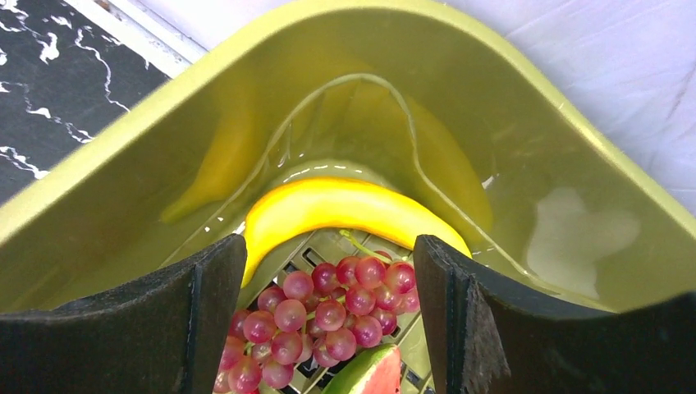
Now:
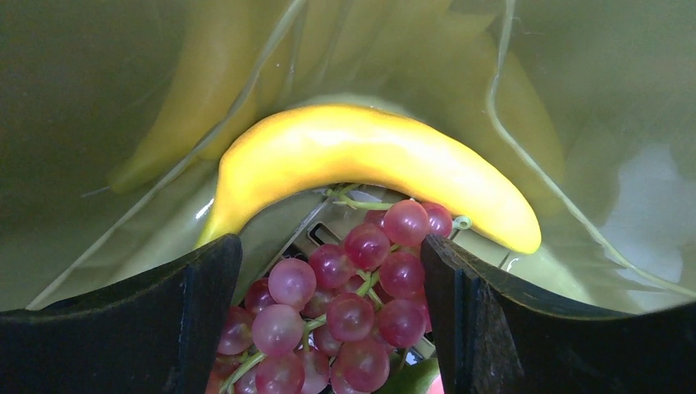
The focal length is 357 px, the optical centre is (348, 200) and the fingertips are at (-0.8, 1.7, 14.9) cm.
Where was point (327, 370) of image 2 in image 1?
[313, 347]
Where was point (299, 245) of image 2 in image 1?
[296, 263]
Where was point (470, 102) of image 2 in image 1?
[406, 164]
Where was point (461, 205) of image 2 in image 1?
[406, 237]
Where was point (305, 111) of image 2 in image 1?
[300, 182]
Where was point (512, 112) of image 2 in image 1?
[438, 166]
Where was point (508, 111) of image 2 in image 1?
[434, 166]
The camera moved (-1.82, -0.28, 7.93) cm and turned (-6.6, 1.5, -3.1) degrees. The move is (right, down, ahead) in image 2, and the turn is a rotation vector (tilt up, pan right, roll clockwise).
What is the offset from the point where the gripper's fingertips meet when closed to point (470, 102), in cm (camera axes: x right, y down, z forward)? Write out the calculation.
In image 1: (406, 164)
Lens distortion: small
Without the rotation = (406, 164) rotated by (6.6, -1.5, 3.1) degrees = (400, 125)
Shift in x = 400 - 470 = -70 px
Pixels from centre = 400 - 348 = 52 px
Depth = (focal length × move right - pixels from centre × move ahead) / shift = (357 × (-1.82) - 52 × 7.93) / (-70) = (-649.74 - 412.36) / (-70) = -1062.1 / (-70) = 15.2 cm
Right of the camera = (x - centre x) × depth / focal length = (470 - 348) × 15.2 / 357 = 5.2 cm
Down from the camera = (y - centre y) × depth / focal length = (102 - 200) × 15.2 / 357 = -4.2 cm
Offset = (right, down, depth) - fingertips = (5.2, -4.2, 15.2) - (-0.8, 1.7, 14.9) = (6.0, -5.9, 0.3) cm
Between the fingers? no
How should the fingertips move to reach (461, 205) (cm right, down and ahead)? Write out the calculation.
In image 1: (406, 237)
Lens distortion: small
Without the rotation = (406, 237) rotated by (6.6, -1.5, 3.1) degrees = (395, 198)
Shift in x = 395 - 461 = -66 px
Pixels from centre = 395 - 348 = 47 px
Depth = (focal length × move right - pixels from centre × move ahead) / shift = (357 × (-1.82) - 47 × 7.93) / (-66) = (-649.74 - 372.71) / (-66) = -1022.45 / (-66) = 15.5 cm
Right of the camera = (x - centre x) × depth / focal length = (461 - 348) × 15.5 / 357 = 4.9 cm
Down from the camera = (y - centre y) × depth / focal length = (205 - 200) × 15.5 / 357 = 0.2 cm
Offset = (right, down, depth) - fingertips = (4.9, 0.2, 15.5) - (-0.8, 1.7, 14.9) = (5.7, -1.5, 0.6) cm
Between the fingers? no
